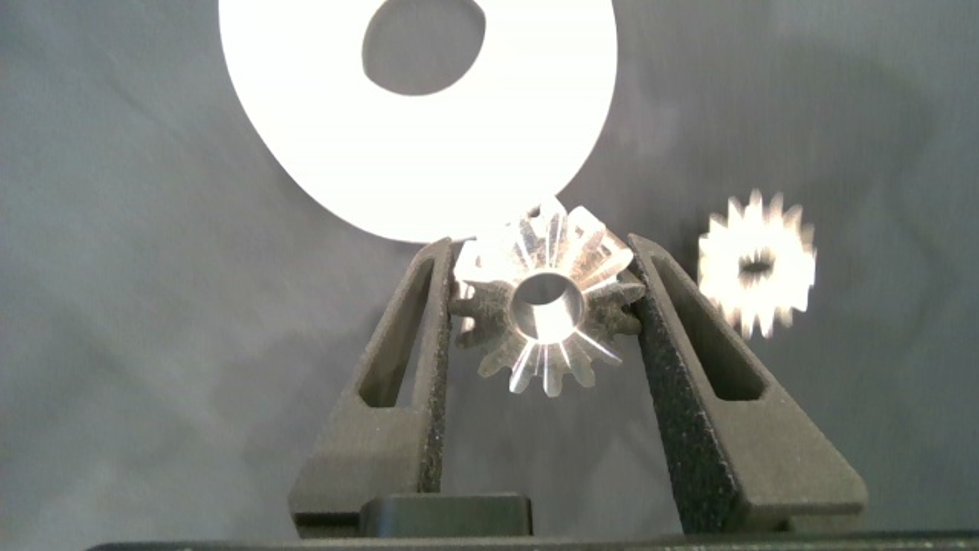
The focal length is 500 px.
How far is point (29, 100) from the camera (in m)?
0.187
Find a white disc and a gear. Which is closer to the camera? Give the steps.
White disc: at (422, 166), depth ≈ 18.3 cm
Gear: at (572, 316), depth ≈ 10.7 cm
Depths: 10.7 < 18.3
Answer: gear
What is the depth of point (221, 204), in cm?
19.2
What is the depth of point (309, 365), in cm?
20.3
